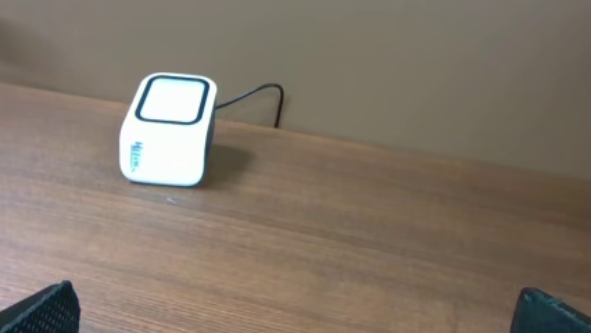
pixel (439, 242) camera depth: 44.3 centimeters
pixel (247, 287) camera depth: 36.2 centimeters
pixel (57, 2) camera depth: 62.0 centimeters
pixel (50, 314) camera depth: 8.6 centimeters
pixel (366, 168) camera depth: 56.5 centimeters
pixel (161, 330) camera depth: 31.8 centimeters
sensor-to-pixel (136, 196) distance: 46.0 centimeters
dist pixel (439, 242) to pixel (366, 168): 15.0 centimeters
